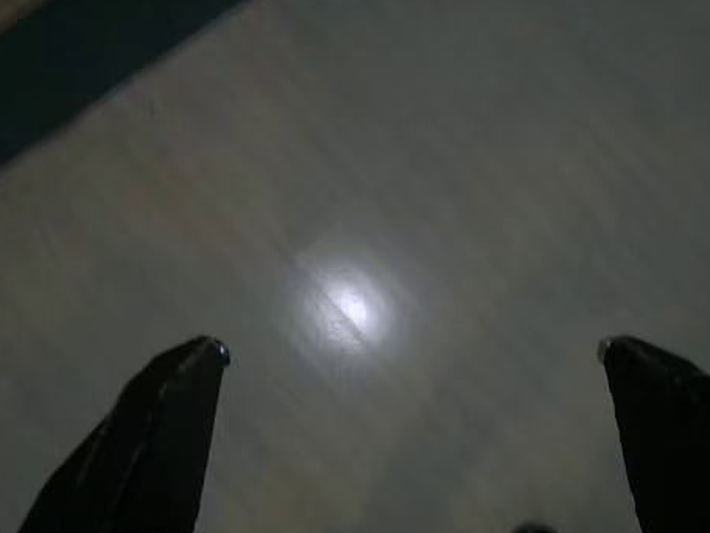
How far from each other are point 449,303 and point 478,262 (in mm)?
64

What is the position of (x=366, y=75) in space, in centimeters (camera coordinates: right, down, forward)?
(1.3, -22.9, 78.6)

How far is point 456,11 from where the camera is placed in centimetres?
82.1

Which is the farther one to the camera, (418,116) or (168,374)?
(418,116)

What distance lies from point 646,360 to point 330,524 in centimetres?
56.5

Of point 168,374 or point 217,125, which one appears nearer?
point 168,374

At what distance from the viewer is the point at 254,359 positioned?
63.8 centimetres

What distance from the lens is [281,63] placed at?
778 millimetres

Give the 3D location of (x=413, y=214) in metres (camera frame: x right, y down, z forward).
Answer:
(0.065, -0.058, 0.724)

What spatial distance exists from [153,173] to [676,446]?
67.5 centimetres

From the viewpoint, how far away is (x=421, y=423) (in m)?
0.640

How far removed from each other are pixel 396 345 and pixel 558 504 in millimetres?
228

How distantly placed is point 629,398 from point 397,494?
1.836 feet

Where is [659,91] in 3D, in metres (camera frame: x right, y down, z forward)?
(0.388, -0.224, 0.823)

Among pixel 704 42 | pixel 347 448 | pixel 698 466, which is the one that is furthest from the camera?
pixel 704 42

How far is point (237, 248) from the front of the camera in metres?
0.676

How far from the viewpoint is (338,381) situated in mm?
641

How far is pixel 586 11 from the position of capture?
2.753 ft

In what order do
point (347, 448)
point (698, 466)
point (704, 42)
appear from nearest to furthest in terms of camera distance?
1. point (698, 466)
2. point (347, 448)
3. point (704, 42)

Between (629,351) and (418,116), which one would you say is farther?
(418,116)

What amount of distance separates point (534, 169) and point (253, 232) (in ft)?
1.138

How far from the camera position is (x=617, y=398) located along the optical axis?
105mm

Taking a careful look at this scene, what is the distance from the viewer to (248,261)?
0.672m
